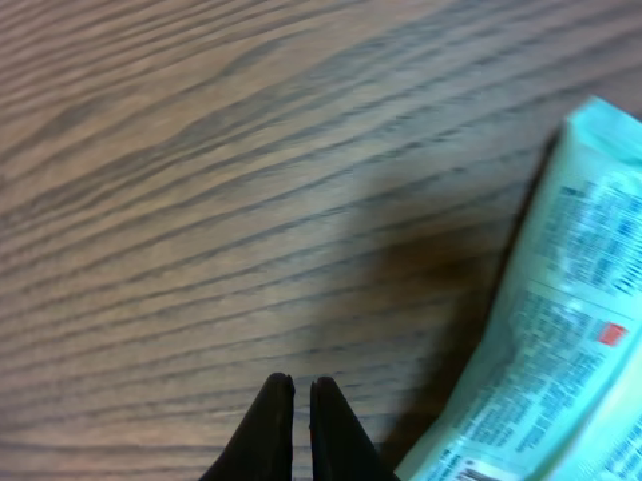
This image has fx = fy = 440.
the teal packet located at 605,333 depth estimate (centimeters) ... 9.7
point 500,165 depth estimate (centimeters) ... 12.6
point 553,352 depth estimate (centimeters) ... 10.0
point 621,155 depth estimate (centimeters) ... 9.8
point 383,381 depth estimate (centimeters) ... 13.7
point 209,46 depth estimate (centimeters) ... 14.3
